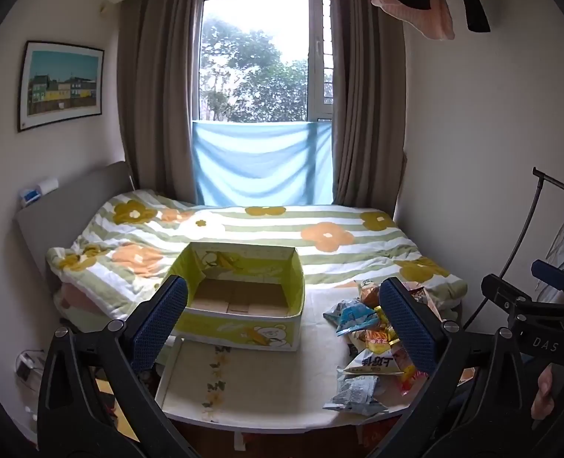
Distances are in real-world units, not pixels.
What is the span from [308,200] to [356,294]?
4.111 ft

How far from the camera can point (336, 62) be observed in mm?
1215

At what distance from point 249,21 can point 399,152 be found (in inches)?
62.83

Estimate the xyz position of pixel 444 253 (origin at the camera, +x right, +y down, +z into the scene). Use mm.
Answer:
(887, 150, 1019)

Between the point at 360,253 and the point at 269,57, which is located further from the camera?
the point at 269,57

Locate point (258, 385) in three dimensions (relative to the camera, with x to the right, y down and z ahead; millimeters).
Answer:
(-48, 322, 384)

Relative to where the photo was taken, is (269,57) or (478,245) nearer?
(478,245)

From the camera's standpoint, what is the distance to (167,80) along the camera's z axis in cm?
125.5

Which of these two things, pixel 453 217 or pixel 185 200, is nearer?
pixel 453 217

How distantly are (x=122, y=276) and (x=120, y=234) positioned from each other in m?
0.404

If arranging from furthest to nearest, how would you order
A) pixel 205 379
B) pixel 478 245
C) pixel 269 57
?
pixel 269 57, pixel 478 245, pixel 205 379

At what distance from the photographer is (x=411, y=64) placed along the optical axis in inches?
42.32

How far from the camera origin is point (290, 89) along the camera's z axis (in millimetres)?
1515

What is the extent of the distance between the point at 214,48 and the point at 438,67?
164.7 centimetres

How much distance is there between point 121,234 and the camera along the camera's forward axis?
3.570 feet

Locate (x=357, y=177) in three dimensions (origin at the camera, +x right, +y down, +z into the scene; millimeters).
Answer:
(562, -378, 1602)

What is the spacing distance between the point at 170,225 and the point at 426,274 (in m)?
1.422

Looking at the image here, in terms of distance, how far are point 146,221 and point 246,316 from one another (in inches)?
47.01

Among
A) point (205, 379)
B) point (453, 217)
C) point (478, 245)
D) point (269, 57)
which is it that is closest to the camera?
point (205, 379)

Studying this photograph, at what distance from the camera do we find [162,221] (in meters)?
1.313

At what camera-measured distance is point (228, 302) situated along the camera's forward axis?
58.7cm

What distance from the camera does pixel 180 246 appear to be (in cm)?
114.5

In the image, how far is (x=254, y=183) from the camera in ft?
5.713
